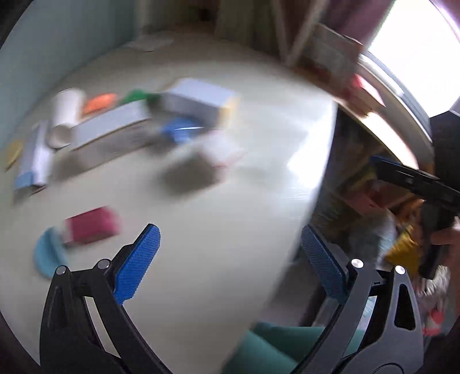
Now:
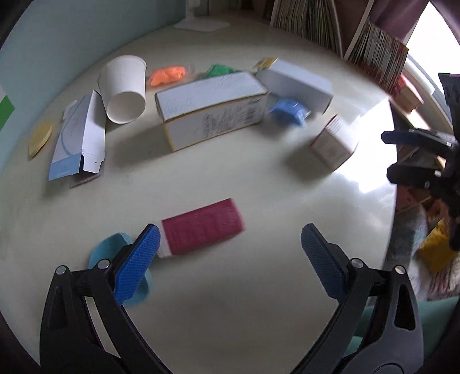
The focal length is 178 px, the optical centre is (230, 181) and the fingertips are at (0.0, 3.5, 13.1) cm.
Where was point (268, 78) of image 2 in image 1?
[168, 100]
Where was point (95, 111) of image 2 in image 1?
[45, 137]
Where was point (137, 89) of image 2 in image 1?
[69, 120]
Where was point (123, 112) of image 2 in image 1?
[61, 138]
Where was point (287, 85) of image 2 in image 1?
[183, 105]
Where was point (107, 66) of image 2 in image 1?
[53, 98]
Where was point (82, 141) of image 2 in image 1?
[31, 163]
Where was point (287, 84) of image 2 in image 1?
[183, 103]
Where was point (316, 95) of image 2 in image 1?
[208, 111]
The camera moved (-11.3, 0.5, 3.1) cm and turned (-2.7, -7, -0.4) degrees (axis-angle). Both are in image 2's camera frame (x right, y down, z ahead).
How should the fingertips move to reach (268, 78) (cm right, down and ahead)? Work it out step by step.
Match in image 1: (168, 100)
Lens distortion: too large to triangulate
Depth by eye ≈ 20.7 cm
Right of the camera ≈ 5.2 cm
Down from the camera ≈ -13.9 cm
From the fingertips = (right, down, depth) - fingertips = (5.2, -13.9, 20.7) - (0.0, 3.5, 13.1) = (5.2, -17.4, 7.6) cm
Would closing now pinch that exact spot? no
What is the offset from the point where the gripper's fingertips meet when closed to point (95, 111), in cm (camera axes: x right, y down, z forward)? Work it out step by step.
Match in image 1: (45, 137)
Lens distortion: too large to triangulate
Depth by eye ≈ 16.3 cm
Right of the camera ≈ -17.0 cm
Down from the camera ≈ -8.8 cm
From the fingertips = (right, down, depth) - fingertips = (-17.0, -8.8, 16.3) - (0.0, 3.5, 13.1) = (-17.0, -12.3, 3.2) cm
Would closing now pinch that exact spot? no
